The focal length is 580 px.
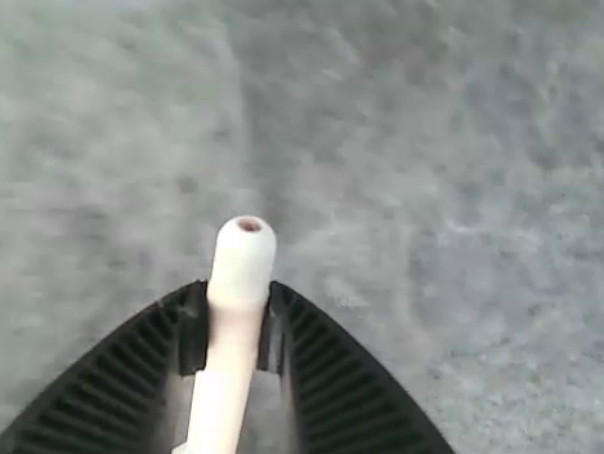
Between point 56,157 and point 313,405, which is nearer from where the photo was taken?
point 313,405

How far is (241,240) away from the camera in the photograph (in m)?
0.12

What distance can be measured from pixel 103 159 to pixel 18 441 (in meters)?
0.08

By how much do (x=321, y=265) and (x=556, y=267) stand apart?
0.06 meters

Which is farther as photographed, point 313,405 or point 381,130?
point 381,130

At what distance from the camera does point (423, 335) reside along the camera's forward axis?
0.537ft

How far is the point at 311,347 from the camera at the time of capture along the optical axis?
4.44 inches

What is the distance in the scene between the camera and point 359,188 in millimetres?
148

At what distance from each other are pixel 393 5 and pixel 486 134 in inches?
1.49

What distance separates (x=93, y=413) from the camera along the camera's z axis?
90mm

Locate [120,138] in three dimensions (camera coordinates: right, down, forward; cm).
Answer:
(-4.7, -2.3, 14.7)

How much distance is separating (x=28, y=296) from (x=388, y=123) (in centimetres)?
11.1

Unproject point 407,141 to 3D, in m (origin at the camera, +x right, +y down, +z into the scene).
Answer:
(0.026, -0.021, 0.143)

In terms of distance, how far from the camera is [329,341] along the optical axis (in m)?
0.11

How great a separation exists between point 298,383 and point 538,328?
0.09 metres

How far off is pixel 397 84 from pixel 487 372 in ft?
0.28

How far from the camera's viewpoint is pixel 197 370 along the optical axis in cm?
12.1

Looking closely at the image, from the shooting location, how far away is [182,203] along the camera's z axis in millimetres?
152

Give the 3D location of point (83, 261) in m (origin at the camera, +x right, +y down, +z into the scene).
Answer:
(-0.061, 0.010, 0.160)

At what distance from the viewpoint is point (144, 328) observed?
112mm
